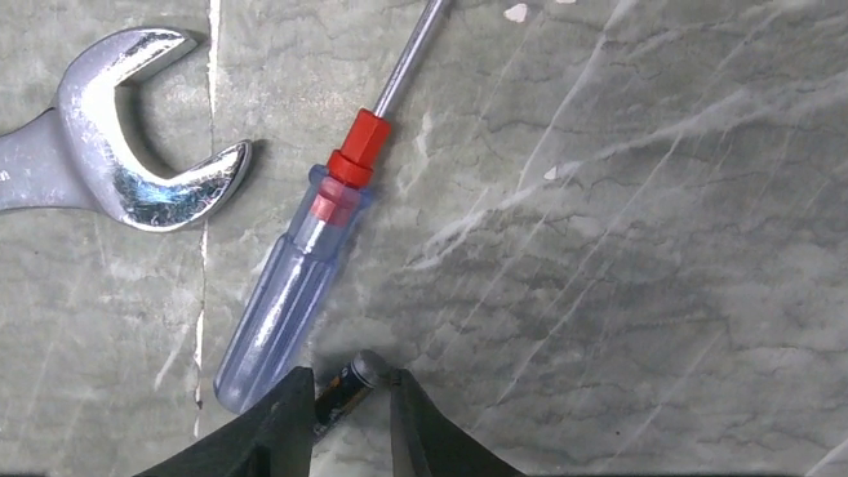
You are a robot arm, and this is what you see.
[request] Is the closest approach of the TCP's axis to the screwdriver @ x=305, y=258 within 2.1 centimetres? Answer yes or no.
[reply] no
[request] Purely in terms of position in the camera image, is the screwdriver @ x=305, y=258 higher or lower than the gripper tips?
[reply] higher
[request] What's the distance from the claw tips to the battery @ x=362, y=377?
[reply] roughly 0.4 centimetres
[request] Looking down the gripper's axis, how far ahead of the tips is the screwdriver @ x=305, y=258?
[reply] roughly 1.2 centimetres
